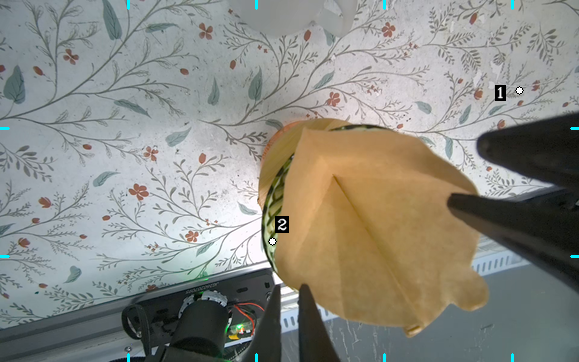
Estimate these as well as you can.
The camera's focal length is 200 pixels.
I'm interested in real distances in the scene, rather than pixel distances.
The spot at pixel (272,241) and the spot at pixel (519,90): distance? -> 37.1 cm
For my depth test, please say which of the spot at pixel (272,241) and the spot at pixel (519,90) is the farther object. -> the spot at pixel (519,90)
